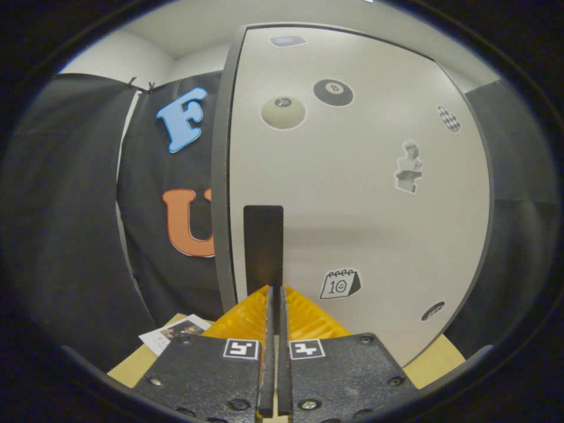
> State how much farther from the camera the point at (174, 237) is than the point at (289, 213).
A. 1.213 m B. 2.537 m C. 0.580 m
C
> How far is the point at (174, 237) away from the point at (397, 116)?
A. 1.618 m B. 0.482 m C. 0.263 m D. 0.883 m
D
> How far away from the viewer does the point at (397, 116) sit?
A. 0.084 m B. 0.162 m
B
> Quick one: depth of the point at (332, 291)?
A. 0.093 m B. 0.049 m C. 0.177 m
C
